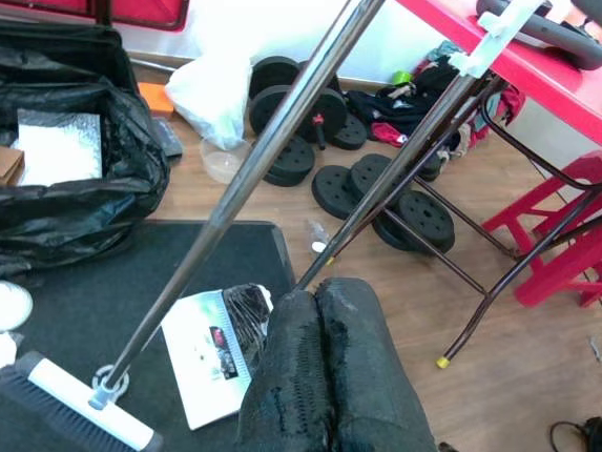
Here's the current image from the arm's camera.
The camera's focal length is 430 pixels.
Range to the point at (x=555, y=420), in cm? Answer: The depth of the point at (x=555, y=420) is 121.1 cm.
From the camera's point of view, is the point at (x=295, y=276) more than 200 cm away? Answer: No.
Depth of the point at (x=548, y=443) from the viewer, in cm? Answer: The point at (x=548, y=443) lies at roughly 115.8 cm from the camera.
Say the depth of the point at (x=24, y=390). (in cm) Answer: Seen from the camera, the point at (x=24, y=390) lies at a depth of 74.4 cm.
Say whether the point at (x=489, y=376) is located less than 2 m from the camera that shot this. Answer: Yes.
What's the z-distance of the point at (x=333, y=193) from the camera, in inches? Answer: The z-distance from the camera to the point at (x=333, y=193) is 53.0 in.
